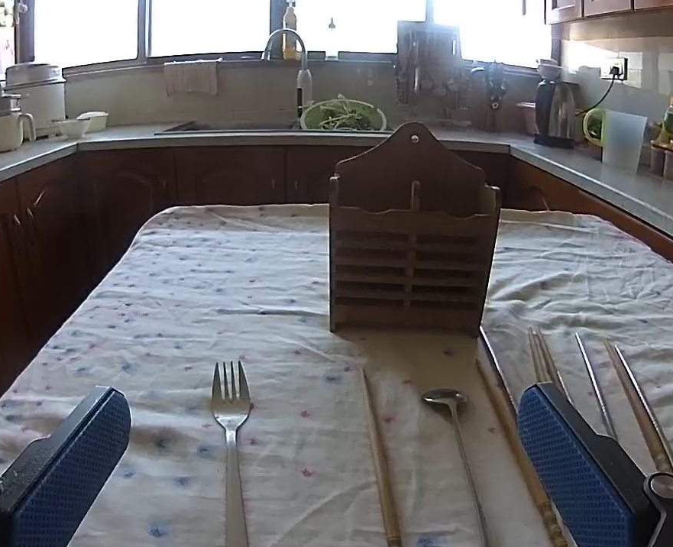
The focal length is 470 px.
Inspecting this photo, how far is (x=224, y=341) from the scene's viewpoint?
403 mm

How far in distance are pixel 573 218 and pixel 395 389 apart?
565mm

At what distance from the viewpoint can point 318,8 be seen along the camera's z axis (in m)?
1.850

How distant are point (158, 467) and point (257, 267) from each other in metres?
0.327

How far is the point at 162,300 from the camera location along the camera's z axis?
0.467 m

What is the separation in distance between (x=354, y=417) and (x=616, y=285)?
414 millimetres

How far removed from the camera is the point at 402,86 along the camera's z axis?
166.2 centimetres

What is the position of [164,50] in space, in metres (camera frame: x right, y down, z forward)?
(-0.796, -1.035, 1.915)

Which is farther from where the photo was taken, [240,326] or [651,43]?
[651,43]

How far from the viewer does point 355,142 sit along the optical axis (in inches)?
54.39

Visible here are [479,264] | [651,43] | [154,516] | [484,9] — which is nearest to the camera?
[154,516]

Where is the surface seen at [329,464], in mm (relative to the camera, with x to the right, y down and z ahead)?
(-4, 119, 276)

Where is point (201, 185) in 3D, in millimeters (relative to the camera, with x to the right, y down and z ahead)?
(-423, -274, 1417)

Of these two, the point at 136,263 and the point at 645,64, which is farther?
the point at 645,64

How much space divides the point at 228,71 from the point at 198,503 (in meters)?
1.847

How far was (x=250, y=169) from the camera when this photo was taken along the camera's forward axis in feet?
4.610

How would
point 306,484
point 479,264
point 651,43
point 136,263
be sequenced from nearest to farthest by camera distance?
point 306,484, point 479,264, point 136,263, point 651,43

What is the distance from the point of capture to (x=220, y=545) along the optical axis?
213 mm

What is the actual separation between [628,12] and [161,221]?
4.409ft

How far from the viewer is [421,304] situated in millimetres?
418

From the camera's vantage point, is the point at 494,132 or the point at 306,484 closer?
the point at 306,484

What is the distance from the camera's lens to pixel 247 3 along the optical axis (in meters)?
1.851
